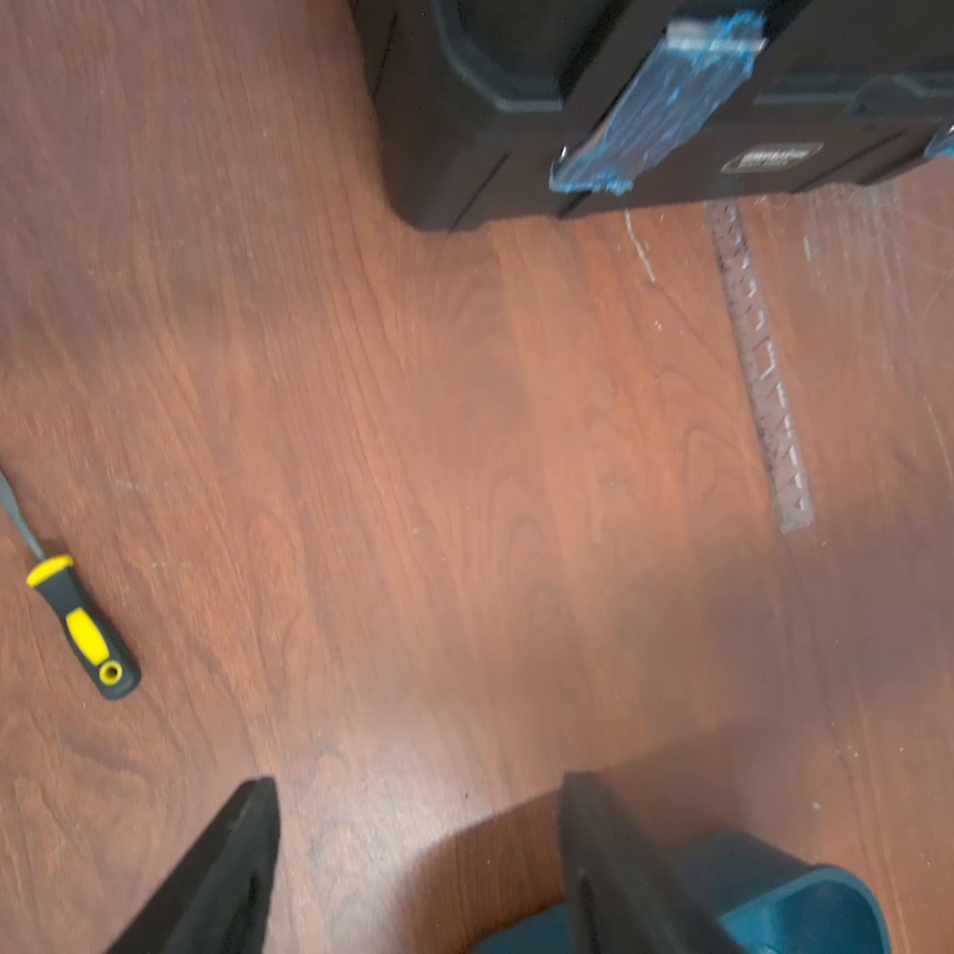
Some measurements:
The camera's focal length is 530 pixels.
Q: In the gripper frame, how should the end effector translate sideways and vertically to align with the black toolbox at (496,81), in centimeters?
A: The alignment correction needed for the black toolbox at (496,81) in gripper coordinates is 2.4 centimeters right and 12.0 centimeters up.
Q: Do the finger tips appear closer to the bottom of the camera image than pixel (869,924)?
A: No.
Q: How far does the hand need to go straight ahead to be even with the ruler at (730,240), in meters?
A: 0.320 meters from the fingertips.
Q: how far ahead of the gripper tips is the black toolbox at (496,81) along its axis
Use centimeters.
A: 15.8 centimeters along the approach axis.
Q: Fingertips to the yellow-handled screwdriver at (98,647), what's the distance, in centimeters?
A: 18.9 centimeters from the fingertips.
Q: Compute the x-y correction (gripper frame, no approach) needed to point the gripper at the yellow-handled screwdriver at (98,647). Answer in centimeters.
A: It's 13.8 centimeters left and 7.1 centimeters down in the gripper's frame.
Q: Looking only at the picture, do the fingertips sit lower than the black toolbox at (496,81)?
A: Yes.
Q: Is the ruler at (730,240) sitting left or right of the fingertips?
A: Looks like right.
